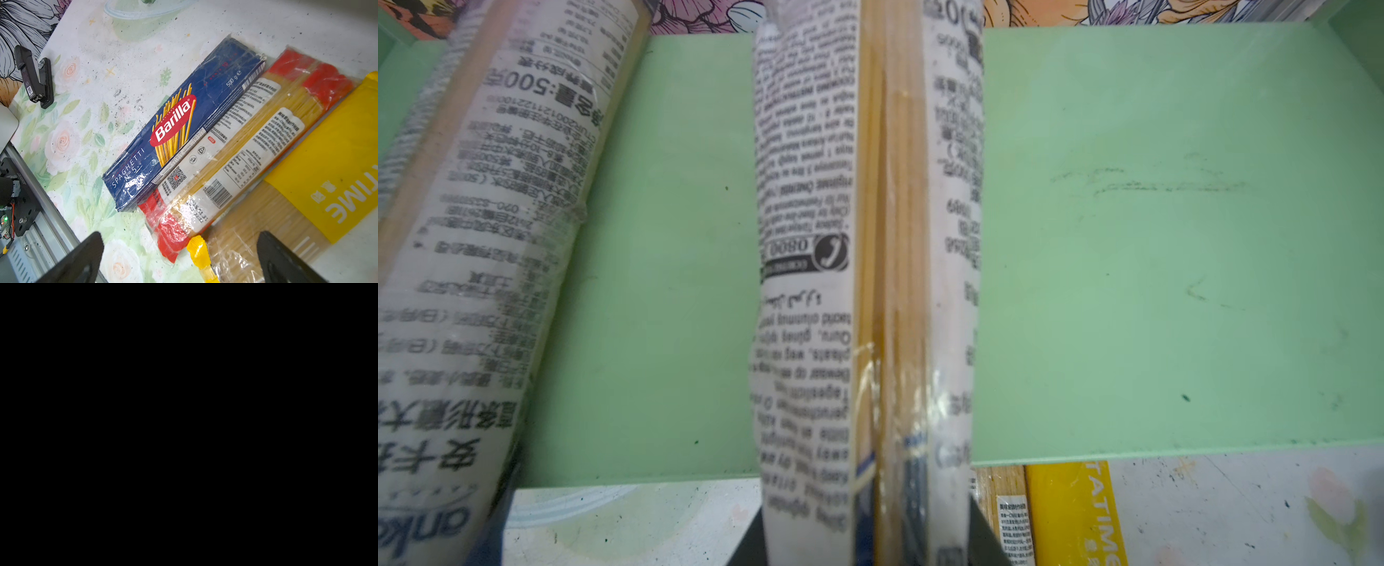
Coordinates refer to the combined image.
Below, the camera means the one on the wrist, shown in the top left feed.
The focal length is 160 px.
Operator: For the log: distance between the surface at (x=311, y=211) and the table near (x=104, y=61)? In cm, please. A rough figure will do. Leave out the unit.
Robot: 43
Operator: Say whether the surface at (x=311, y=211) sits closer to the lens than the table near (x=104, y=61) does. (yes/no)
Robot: Yes
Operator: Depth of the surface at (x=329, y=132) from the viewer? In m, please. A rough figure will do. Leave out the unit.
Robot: 0.17
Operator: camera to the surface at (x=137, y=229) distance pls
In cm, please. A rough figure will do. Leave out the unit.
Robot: 23
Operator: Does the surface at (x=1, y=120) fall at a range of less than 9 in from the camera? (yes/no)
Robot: No
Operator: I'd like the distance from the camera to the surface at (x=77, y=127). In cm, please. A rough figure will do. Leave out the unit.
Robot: 33
